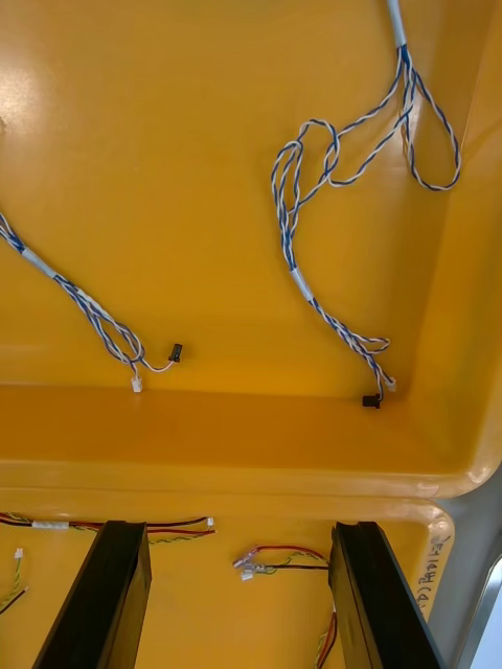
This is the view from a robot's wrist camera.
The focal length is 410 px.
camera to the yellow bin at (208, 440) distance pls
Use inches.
8.3in
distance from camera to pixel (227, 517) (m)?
0.283m
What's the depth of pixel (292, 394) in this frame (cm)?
25.3cm
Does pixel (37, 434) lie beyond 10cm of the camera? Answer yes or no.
Yes
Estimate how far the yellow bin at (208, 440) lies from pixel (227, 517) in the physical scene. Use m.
0.102m
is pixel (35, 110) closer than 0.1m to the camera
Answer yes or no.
No
